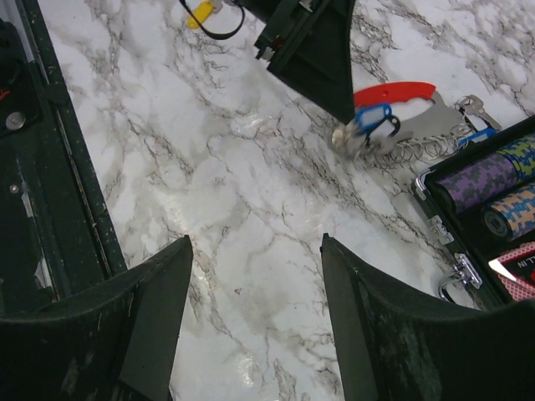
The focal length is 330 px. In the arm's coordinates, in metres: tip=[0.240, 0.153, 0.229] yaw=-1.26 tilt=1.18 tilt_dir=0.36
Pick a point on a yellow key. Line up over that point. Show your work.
Yellow key: at (199, 12)
Spot straight below the gripper: (287, 280)
Gap right in the image ≈ -0.118 m
Gap up in the image ≈ 0.375 m
Image right, in the arm's axes = (cos(yaw), sin(yaw)) = (cos(-1.26), sin(-1.26)) = (0.306, -0.952)
Image up, in the arm's axes = (-sin(yaw), cos(yaw)) = (0.952, 0.306)
Move = gap right × image right + gap up × image up = -0.118 × (0.306, -0.952) + 0.375 × (0.952, 0.306) = (0.321, 0.227) m
Target = tip + move = (0.240, 0.153) + (0.321, 0.227) = (0.561, 0.380) m
Distance to move = √(0.321² + 0.227²) = 0.393 m
Already lined up (within 0.02 m)? 0.393 ≥ 0.02, so no
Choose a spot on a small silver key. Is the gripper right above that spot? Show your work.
Small silver key: at (472, 104)
Spot straight below the gripper: (287, 280)
Gap right in the image ≈ 0.221 m
Gap up in the image ≈ 0.196 m
Image right, in the arm's axes = (cos(yaw), sin(yaw)) = (cos(-1.26), sin(-1.26)) = (0.306, -0.952)
Image up, in the arm's axes = (-sin(yaw), cos(yaw)) = (0.952, 0.306)
Move = gap right × image right + gap up × image up = 0.221 × (0.306, -0.952) + 0.196 × (0.952, 0.306) = (0.254, -0.150) m
Target = tip + move = (0.240, 0.153) + (0.254, -0.150) = (0.494, 0.003) m
Distance to move = √(0.254² + (-0.150)²) = 0.295 m
Lined up (within 0.02 m)? 0.295 ≥ 0.02, so no
